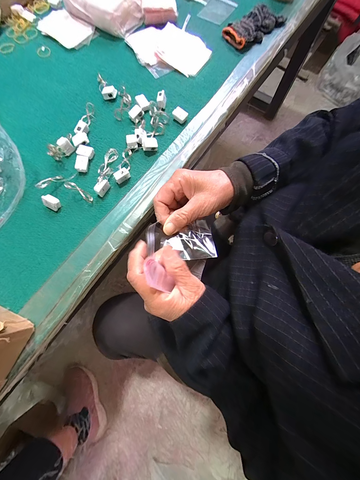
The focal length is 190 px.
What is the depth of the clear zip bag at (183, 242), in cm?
24.2
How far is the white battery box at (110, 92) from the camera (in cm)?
40.1
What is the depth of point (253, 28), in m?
0.412
